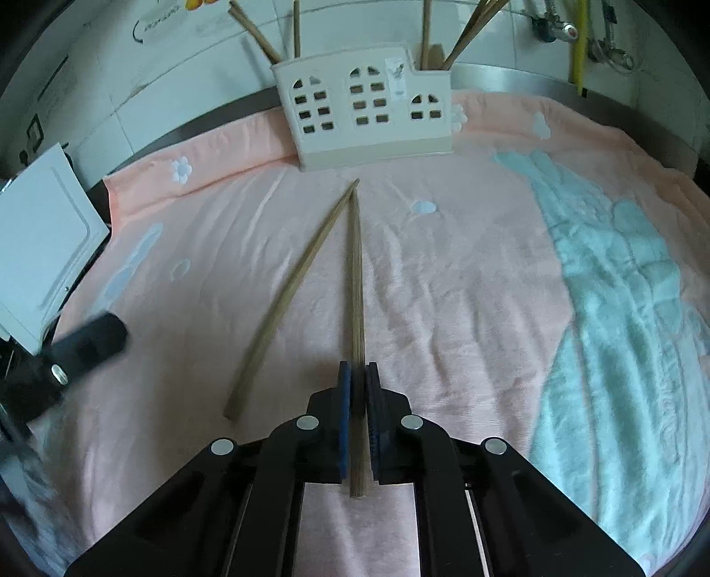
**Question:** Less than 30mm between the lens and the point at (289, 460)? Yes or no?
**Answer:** no

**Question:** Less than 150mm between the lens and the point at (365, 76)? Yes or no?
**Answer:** no

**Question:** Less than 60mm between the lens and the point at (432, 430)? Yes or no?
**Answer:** no

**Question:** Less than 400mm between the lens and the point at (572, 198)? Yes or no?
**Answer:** yes

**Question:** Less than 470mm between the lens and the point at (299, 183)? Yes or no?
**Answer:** yes

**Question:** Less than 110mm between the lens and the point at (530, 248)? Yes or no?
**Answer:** no

